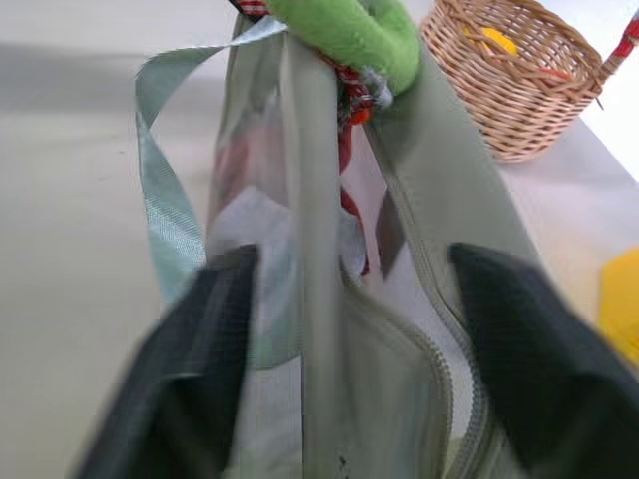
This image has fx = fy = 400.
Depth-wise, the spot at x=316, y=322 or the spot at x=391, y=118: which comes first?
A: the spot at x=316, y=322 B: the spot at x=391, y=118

A

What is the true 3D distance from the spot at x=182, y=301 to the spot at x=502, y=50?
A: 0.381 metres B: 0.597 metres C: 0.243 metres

A

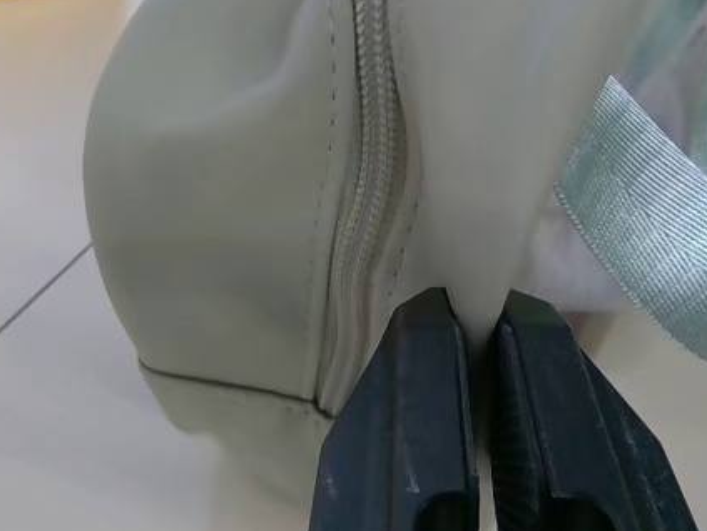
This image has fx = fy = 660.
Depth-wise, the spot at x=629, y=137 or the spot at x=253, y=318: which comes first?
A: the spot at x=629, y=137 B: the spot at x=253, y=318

A

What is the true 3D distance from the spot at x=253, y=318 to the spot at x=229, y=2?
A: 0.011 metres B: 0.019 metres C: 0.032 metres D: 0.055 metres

D

